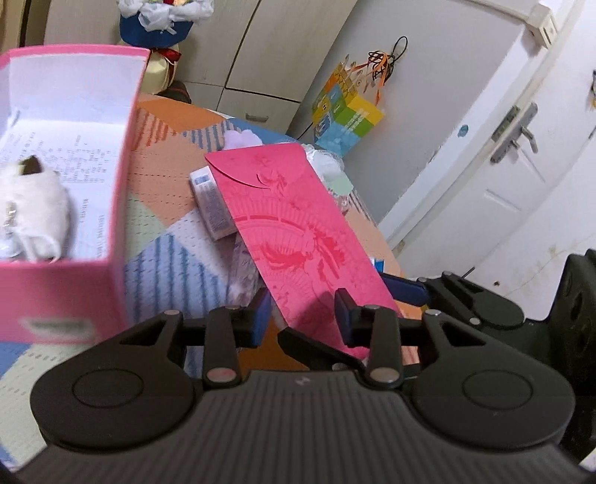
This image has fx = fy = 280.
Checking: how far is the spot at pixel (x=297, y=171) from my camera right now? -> 8.7 inches
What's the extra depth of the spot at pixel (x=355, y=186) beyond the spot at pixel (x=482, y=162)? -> 8.4 inches
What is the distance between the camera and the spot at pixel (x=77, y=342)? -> 4.8 inches
